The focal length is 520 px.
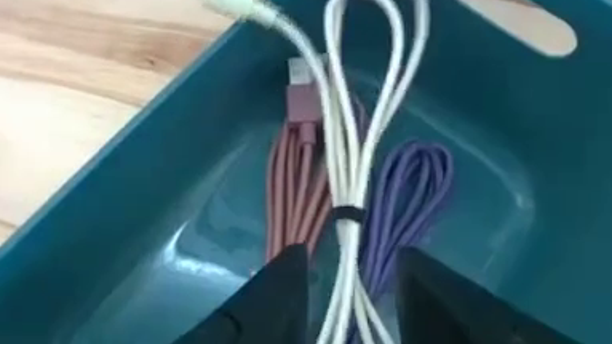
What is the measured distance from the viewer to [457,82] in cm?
19.3

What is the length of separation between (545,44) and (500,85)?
50mm

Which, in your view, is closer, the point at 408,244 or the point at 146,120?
the point at 146,120

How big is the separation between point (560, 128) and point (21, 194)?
0.195m

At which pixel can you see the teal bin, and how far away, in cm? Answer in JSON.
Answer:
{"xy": [592, 127], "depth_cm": 16.5}

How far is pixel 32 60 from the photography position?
8.73 inches

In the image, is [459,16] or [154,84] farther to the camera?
[154,84]

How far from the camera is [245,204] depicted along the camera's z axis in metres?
0.193

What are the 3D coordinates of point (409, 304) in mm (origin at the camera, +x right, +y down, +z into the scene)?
(19, 24, 94)

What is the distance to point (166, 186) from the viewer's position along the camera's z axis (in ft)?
0.602

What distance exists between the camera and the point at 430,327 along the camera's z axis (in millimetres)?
84

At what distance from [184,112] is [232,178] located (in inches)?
1.51

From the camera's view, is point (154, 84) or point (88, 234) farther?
point (154, 84)

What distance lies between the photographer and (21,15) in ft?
0.760

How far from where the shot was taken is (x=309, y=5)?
17.8 centimetres

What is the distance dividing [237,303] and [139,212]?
110 millimetres

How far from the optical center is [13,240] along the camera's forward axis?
13.5cm

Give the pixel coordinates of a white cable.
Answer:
(361,141)

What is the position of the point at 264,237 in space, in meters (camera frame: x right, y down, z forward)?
(-0.015, 0.024, 0.188)
